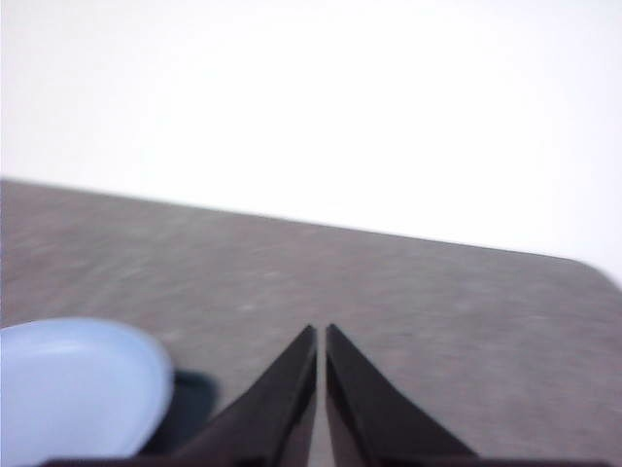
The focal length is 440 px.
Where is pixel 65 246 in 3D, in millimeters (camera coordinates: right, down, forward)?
(-326, 18, 568)

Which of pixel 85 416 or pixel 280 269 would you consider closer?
pixel 85 416

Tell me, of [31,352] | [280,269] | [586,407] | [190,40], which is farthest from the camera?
[190,40]

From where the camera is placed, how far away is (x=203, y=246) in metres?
0.623

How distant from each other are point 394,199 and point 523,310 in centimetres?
25.8

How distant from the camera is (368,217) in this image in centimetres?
74.4

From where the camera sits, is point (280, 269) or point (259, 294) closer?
point (259, 294)

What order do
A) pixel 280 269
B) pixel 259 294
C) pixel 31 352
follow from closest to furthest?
pixel 31 352 < pixel 259 294 < pixel 280 269

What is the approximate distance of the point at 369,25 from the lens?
618 mm

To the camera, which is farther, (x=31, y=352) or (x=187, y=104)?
(x=187, y=104)

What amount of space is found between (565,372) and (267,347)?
0.325 m

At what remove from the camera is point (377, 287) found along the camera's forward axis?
590 millimetres

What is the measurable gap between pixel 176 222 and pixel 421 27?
45.6cm

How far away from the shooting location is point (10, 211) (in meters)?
0.631

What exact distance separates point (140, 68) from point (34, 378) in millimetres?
466

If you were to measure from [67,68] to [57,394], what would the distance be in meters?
0.509

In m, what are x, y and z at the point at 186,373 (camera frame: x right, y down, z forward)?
(-0.118, 0.125, 0.391)

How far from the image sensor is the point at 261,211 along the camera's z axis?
2.444 ft

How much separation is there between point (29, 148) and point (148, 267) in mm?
345

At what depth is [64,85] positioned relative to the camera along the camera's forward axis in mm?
664

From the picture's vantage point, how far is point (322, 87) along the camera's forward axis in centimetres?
65.5

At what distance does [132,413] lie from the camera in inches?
13.28

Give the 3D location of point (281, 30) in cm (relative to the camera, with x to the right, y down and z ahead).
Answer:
(-5.4, -28.5, 62.4)
